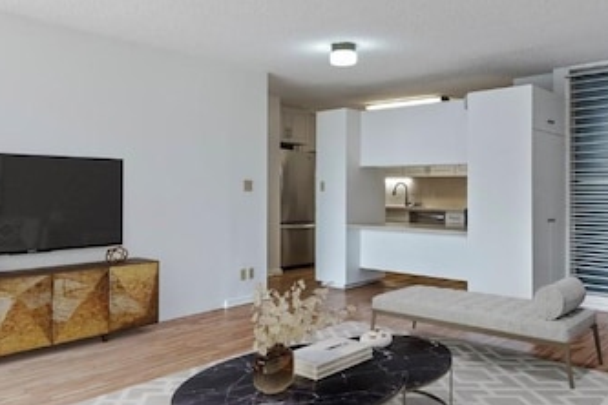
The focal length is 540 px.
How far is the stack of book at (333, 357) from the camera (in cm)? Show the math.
Endpoints: (294, 372), (371, 347)
Physical span ≈ 38.2 cm
Span in pixels = √((371 − 294)² + (372 − 347)²) = 81 px
Distance from the camera = focal length × physical span ÷ span in pixels = 540 × 38.2 ÷ 81 = 254.7 cm
